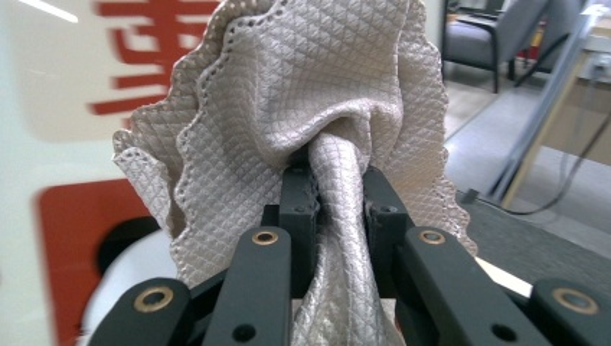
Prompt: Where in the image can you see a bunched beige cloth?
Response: [310, 108]

